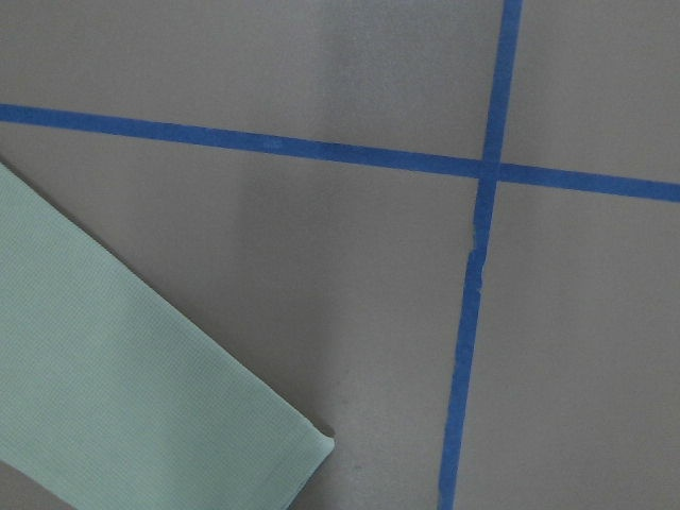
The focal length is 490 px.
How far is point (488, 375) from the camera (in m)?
0.28
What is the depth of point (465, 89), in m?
0.27
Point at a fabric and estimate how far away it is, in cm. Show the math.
Pixel: (129, 413)
Edge pixels: (28, 474), (170, 305)
Apparent size = √((170 − 28)² + (474 − 305)²) = 221 px
Physical size ≈ 13.1 cm
Distance = focal length × physical size / apparent size = 490 × 13.1 / 221 = 29.0 cm
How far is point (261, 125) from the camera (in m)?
0.27
